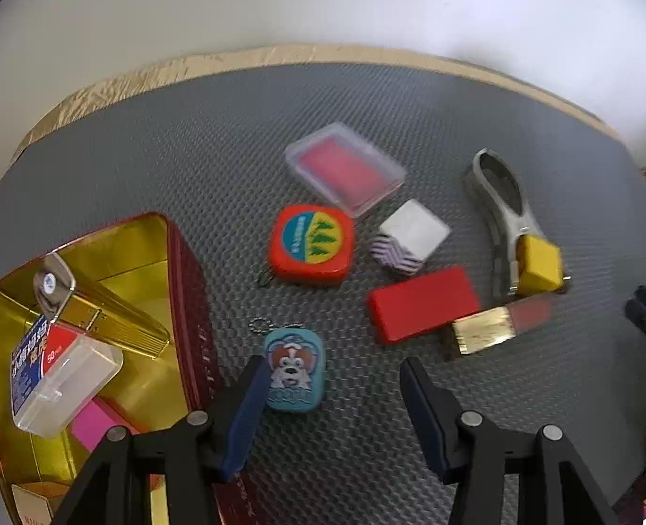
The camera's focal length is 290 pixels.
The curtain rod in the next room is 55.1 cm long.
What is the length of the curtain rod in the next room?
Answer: The curtain rod in the next room is 55.1 cm long.
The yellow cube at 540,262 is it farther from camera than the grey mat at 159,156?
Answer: No
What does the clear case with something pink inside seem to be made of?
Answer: Clear plastic
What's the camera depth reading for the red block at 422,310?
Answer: ~14.8 centimeters
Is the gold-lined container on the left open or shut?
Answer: Open
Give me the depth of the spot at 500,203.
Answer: ~17.8 centimeters
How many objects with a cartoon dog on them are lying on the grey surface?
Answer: One
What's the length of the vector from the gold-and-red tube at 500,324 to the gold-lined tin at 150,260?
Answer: ~21.0 centimeters
